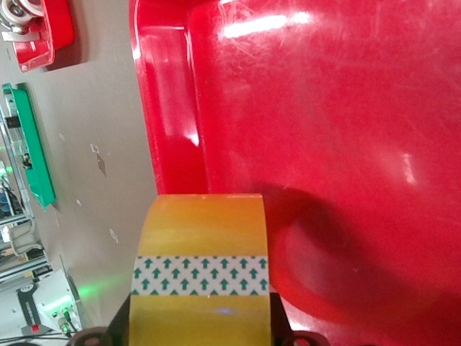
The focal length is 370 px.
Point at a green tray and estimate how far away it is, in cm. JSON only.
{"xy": [31, 131], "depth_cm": 88.6}
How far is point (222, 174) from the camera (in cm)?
23.8
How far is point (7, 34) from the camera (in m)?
0.559
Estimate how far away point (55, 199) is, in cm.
94.5
